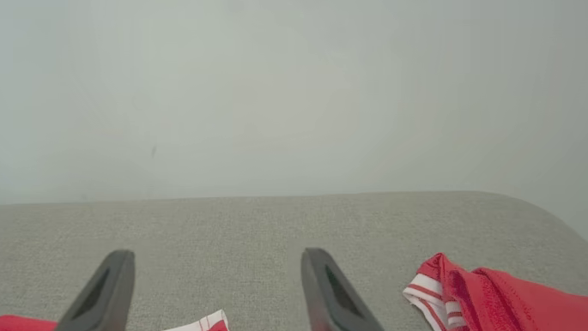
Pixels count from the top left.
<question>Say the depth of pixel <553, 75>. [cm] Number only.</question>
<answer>57.7</answer>
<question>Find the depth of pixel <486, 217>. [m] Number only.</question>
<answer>0.440</answer>
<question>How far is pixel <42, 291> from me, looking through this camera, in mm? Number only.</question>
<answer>285</answer>
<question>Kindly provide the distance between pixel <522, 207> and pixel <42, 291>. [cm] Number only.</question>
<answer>47.6</answer>
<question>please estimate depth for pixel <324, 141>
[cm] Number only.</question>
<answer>58.8</answer>
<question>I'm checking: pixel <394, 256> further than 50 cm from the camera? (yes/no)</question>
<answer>no</answer>
